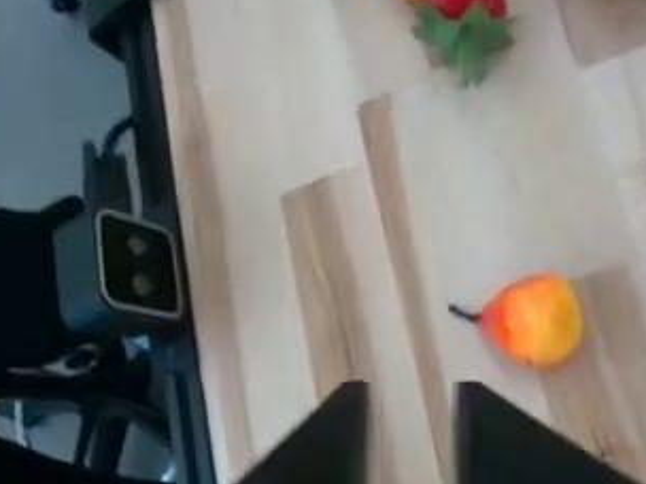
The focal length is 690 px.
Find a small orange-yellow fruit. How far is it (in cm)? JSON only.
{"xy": [536, 321], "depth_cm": 21.8}
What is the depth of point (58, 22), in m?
1.686
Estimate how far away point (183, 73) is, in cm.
34.0
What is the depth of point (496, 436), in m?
0.082
